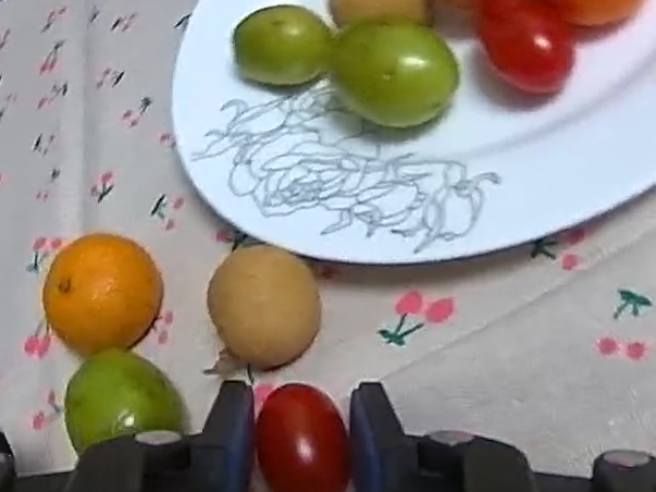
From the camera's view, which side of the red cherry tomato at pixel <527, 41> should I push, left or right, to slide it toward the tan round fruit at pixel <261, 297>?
right
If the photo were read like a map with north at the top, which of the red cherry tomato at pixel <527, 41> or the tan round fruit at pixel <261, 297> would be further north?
the red cherry tomato
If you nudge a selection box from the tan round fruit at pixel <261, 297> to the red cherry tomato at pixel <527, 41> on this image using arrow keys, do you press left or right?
right
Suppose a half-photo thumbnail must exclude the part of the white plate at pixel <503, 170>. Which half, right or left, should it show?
left
